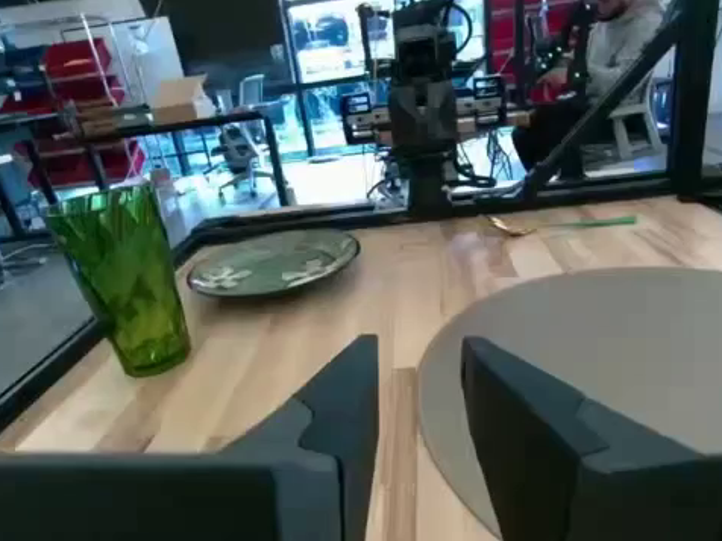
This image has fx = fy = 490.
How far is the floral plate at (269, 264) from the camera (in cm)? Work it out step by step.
Physical size ≈ 21.0 cm
Edge pixels: (188, 283), (359, 245)
Apparent size = sqrt((359 - 188)^2 + (283 - 245)^2) = 175 px
Depth = focal length * physical size / apparent size = 490 * 21.0 / 175 = 58.8 cm
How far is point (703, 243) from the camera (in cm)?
55.0
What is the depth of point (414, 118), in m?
0.531
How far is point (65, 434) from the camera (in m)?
0.385
